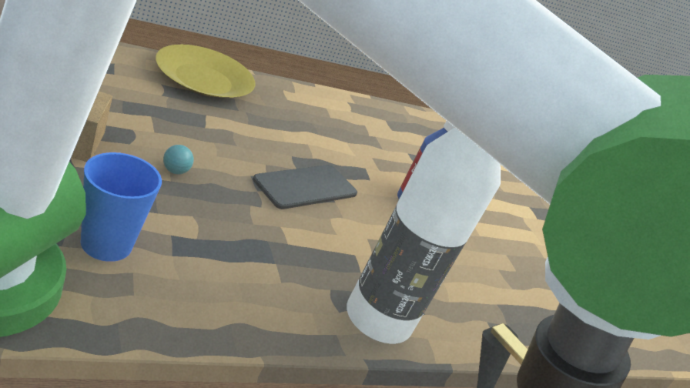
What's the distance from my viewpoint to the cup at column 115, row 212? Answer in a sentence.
From the look of it, the cup at column 115, row 212 is 737 mm from the camera.

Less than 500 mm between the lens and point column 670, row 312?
Yep.

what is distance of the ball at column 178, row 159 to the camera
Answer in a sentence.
Relative to the camera, the ball at column 178, row 159 sits at a depth of 936 mm.

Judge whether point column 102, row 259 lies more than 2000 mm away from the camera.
Nope.

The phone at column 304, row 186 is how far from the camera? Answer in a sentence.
Seen from the camera, the phone at column 304, row 186 lies at a depth of 1038 mm.

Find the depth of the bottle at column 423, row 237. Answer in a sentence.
The bottle at column 423, row 237 lies at roughly 761 mm from the camera.

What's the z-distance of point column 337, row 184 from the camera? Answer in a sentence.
In this image, the depth of point column 337, row 184 is roughly 1076 mm.

